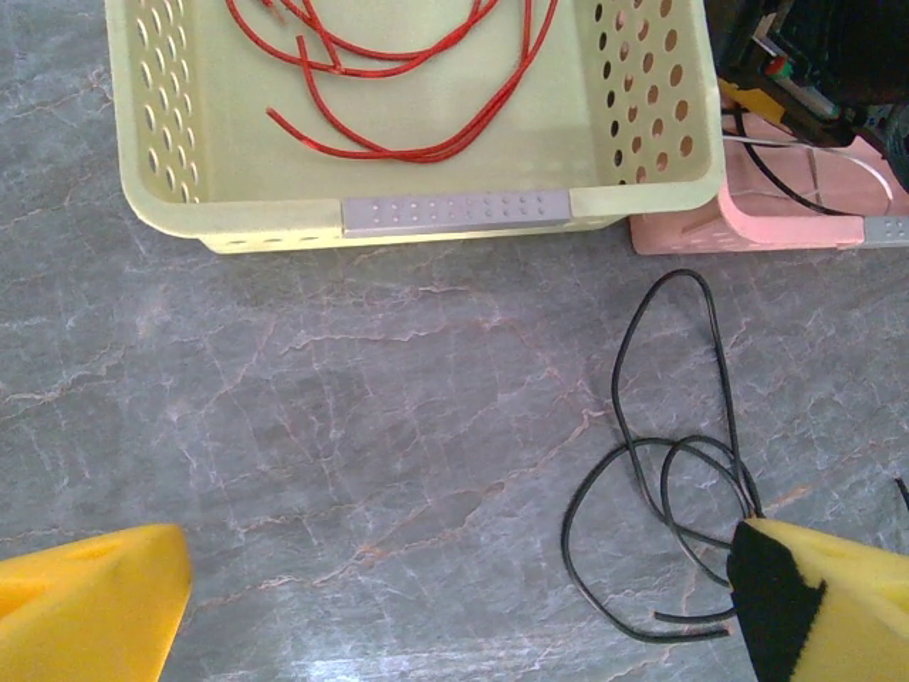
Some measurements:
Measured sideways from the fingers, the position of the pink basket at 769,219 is 120 millimeters to the right.
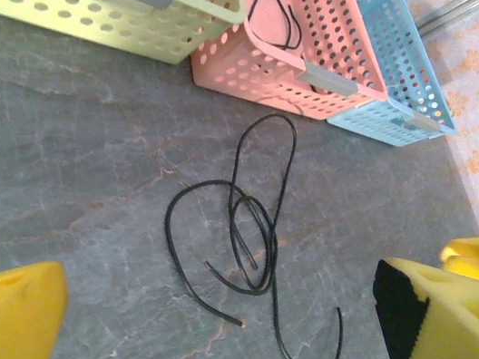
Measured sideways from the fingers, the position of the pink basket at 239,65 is 16 millimeters to the right.
